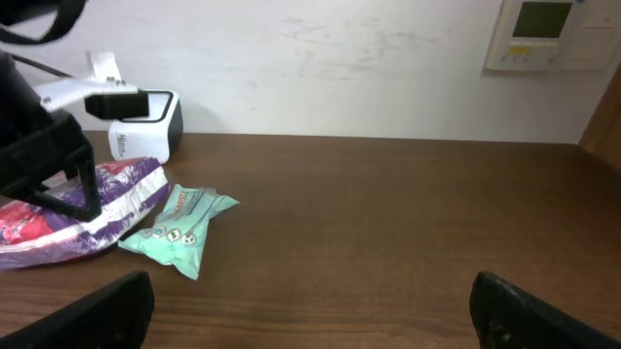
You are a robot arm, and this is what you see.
(1) Length of the straight line joining the spot at (105, 30) and the spot at (324, 237), in centimeters? Round it. Answer in JSON.
Solution: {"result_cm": 51}
(2) Give me the depth of the spot at (109, 198). Report lengths in centimeters. Round it. Answer in JSON.
Solution: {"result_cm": 31}
(3) Find out if the spot at (105, 30) is farther than 20 cm from the camera
Answer in JSON.
Solution: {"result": true}
(4) The spot at (324, 237) nearer to the lens than the spot at (542, 171)? Answer in JSON.
Solution: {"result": true}
(5) closer to camera: the spot at (526, 96) or the spot at (493, 237)? Answer in JSON.
Solution: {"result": "spot at (493, 237)"}
(6) What's the range from the camera to the spot at (433, 112), in centimeters? Round it. Answer in JSON.
Solution: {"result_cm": 61}
